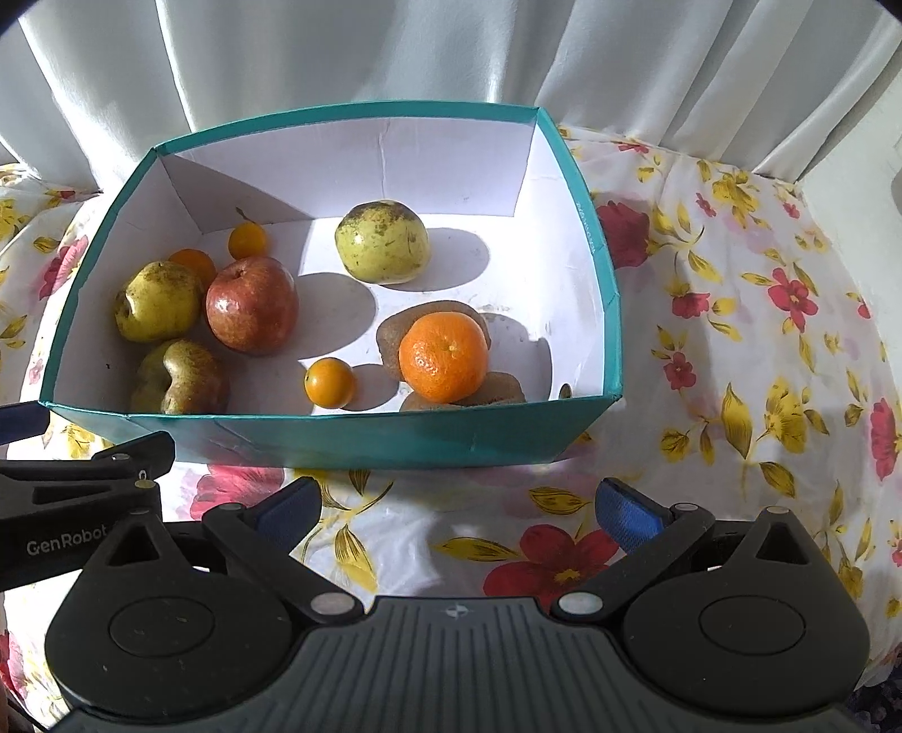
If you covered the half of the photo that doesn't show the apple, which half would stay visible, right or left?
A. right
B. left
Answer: B
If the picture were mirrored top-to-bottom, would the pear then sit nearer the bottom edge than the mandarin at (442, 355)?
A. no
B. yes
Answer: B
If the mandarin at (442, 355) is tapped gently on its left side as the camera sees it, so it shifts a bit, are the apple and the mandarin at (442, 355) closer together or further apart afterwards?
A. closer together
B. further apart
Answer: B
